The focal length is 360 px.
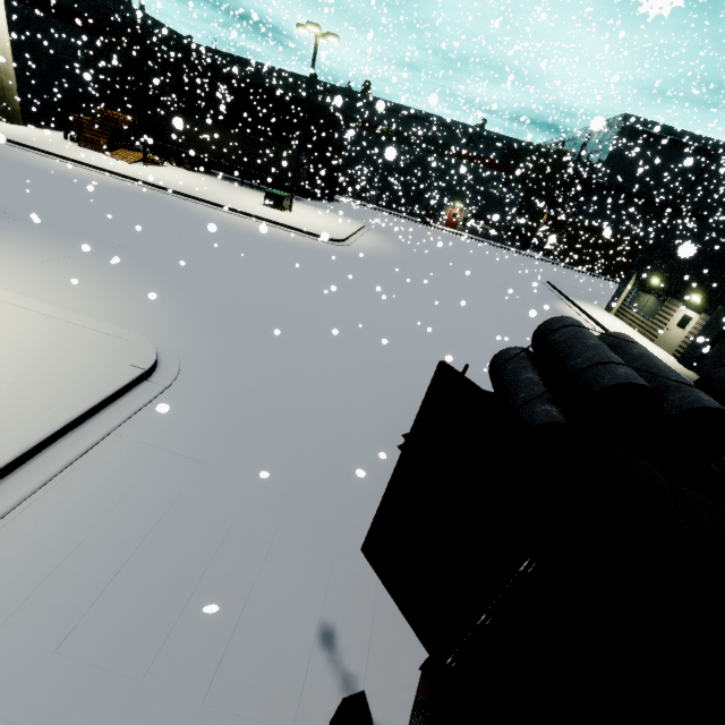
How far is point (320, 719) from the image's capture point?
10.9 feet

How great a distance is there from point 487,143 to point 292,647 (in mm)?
49227

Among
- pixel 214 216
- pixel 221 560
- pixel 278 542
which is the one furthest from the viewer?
pixel 214 216

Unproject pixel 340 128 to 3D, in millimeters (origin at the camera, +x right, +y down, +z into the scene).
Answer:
(-2624, -27789, 43062)

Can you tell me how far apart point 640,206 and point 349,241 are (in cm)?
3976

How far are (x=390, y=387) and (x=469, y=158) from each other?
43174 mm

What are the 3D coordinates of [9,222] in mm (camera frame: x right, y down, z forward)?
(-11080, -4393, 11383)

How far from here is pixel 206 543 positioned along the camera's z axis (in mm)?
4418

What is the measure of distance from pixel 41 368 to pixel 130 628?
450cm

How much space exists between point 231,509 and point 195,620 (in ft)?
4.43

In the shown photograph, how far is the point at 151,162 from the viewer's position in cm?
2683

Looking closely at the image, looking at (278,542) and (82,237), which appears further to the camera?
(82,237)

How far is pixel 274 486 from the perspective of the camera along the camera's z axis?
17.7 feet

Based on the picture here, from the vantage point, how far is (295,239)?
19562 mm

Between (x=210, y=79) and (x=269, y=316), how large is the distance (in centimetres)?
4835

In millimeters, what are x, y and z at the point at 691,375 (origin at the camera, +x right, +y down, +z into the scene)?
(14348, 568, 15805)

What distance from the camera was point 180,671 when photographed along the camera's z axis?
334 cm

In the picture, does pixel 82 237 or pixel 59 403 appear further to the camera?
pixel 82 237

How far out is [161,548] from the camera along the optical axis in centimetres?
421

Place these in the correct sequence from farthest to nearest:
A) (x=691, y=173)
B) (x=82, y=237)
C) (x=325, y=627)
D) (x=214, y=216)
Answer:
(x=691, y=173), (x=214, y=216), (x=82, y=237), (x=325, y=627)

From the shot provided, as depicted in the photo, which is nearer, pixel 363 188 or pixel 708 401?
pixel 708 401

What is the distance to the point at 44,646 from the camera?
3.24m

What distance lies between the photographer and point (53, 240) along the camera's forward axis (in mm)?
11062
